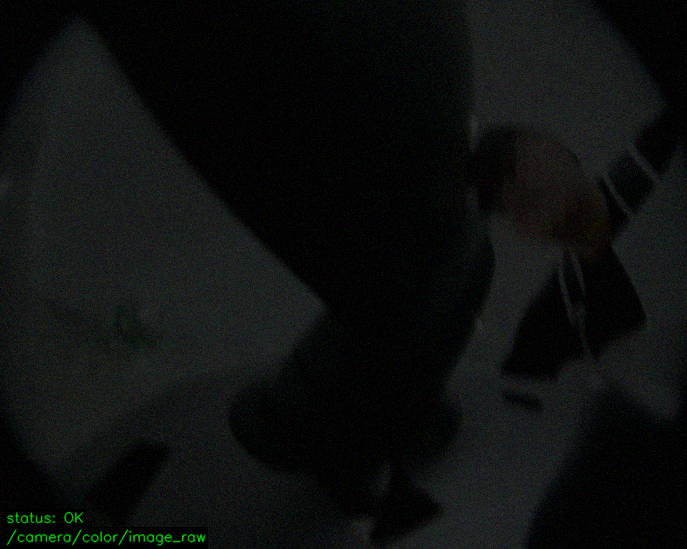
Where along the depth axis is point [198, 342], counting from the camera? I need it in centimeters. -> 36.6 centimeters.
